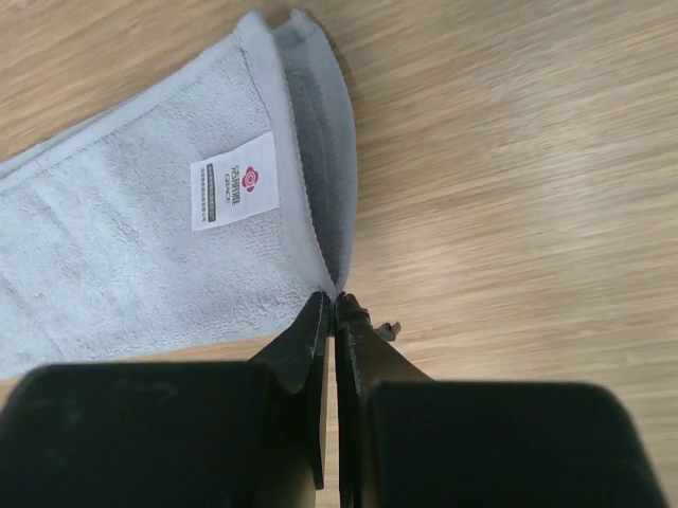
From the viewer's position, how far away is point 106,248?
0.230m

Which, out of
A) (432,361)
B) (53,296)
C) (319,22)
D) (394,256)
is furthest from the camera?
(53,296)

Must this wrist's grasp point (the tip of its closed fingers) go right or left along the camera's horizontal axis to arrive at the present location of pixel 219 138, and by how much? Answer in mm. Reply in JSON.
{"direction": "left", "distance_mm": 54}

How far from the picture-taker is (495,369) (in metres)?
0.220

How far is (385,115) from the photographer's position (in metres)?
0.178

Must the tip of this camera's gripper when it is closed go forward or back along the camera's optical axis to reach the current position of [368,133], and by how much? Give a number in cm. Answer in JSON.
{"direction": "forward", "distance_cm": 3.3}

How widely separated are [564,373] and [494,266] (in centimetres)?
7.2

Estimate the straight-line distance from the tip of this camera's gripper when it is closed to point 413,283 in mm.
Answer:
71

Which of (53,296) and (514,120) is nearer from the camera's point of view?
(514,120)

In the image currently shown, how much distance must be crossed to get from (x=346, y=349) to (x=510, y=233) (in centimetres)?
12.5

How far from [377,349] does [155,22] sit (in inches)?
6.93

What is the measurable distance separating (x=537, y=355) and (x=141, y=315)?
0.222 metres

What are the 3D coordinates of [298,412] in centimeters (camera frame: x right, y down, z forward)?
(-0.6, 2.3, 6.1)

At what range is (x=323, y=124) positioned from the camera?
7.11 inches

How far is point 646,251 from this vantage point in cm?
18.0

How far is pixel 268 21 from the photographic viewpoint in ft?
0.565

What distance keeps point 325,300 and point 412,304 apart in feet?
0.280

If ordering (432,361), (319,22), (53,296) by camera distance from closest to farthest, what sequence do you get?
(319,22)
(432,361)
(53,296)

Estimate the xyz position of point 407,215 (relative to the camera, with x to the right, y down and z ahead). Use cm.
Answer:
(3.1, -1.8, 19.5)

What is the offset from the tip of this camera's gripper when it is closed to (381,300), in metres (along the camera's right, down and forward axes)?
(0.024, 0.006, 0.067)

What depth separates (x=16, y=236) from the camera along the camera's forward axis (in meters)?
0.245

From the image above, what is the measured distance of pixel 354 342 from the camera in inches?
3.87

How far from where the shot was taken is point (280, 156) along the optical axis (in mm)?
184

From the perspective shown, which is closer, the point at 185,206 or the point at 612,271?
the point at 612,271

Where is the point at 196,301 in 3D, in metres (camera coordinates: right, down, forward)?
(-0.080, 0.026, 0.229)

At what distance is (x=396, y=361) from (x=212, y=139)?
150 millimetres

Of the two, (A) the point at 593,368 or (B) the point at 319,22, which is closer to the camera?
(B) the point at 319,22
